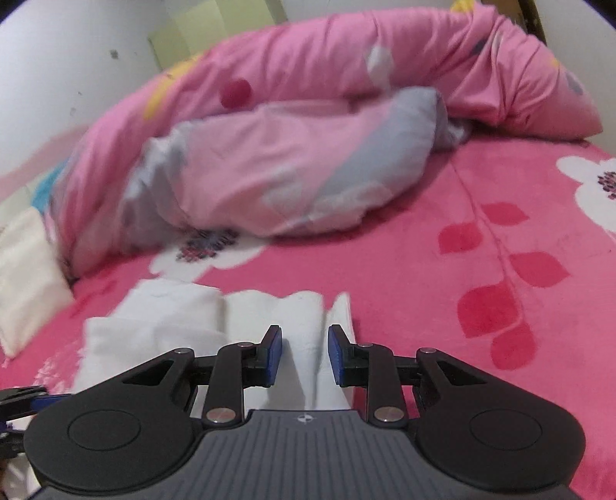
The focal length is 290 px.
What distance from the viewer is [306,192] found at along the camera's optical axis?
10.79 inches

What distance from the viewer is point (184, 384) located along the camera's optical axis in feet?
0.218

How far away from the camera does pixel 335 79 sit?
12.92 inches

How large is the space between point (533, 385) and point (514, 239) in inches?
5.52

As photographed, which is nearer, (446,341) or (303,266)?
(446,341)

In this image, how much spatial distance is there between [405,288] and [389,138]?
184 millimetres

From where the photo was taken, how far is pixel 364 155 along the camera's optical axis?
280 mm

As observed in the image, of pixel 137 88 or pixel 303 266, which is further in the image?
pixel 137 88

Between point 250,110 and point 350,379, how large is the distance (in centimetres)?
36.4

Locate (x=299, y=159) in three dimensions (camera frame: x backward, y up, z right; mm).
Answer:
(-280, 104, -6)

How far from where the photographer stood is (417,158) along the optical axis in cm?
29.8

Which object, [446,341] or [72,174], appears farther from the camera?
[72,174]

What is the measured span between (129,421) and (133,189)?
43.0 cm

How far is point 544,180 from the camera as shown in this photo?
0.244m

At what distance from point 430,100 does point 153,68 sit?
2.380 meters

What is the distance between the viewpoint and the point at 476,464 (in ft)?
0.114

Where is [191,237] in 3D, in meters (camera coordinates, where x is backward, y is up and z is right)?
(-0.444, 0.040, -0.187)

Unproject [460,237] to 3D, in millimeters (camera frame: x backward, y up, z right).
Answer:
(-227, 21, 137)

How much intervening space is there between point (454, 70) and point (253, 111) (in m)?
0.330

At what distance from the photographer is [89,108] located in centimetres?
121.1

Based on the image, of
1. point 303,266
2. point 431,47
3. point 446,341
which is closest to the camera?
point 446,341

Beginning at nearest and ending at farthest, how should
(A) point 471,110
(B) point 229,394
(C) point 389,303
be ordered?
1. (B) point 229,394
2. (C) point 389,303
3. (A) point 471,110

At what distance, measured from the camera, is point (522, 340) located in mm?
128
